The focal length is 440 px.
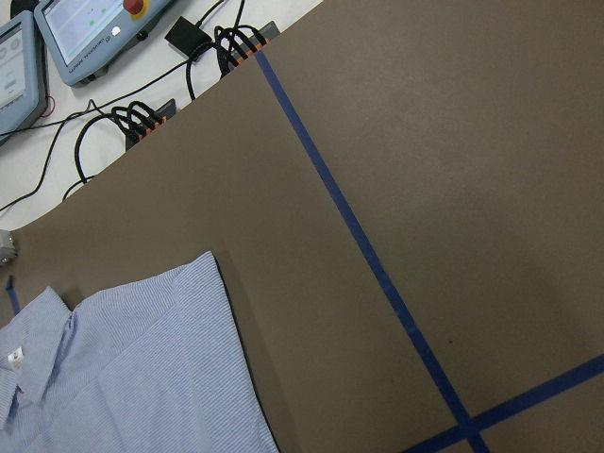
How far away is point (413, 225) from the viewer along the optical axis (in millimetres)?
361

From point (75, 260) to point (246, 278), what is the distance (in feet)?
0.734

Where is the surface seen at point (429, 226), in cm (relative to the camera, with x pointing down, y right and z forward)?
(0.1, 10.3, 35.6)

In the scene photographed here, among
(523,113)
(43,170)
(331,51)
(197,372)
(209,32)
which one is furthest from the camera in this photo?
(43,170)

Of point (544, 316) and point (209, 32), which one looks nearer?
point (544, 316)

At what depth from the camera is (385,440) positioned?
33.2 centimetres

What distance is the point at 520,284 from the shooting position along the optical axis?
321mm

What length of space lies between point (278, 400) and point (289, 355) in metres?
0.038

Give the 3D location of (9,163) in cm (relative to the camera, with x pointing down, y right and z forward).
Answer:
(-10.6, -50.7, 75.3)

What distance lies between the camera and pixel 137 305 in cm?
44.3

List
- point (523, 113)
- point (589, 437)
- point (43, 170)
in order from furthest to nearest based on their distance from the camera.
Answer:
point (43, 170), point (523, 113), point (589, 437)

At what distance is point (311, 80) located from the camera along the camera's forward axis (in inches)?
16.92

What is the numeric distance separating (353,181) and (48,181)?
0.554 m

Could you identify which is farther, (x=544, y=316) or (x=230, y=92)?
(x=230, y=92)

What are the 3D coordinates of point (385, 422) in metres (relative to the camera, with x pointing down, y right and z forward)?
(0.151, 0.063, 0.335)

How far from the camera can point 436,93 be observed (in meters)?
0.379

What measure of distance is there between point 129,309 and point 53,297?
0.102 metres

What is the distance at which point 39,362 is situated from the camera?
1.534 feet

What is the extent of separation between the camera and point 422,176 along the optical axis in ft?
1.205

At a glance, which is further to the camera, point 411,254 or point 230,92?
point 230,92

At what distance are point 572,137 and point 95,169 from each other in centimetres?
62.1

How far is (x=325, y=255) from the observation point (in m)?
0.384

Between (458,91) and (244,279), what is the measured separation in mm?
252
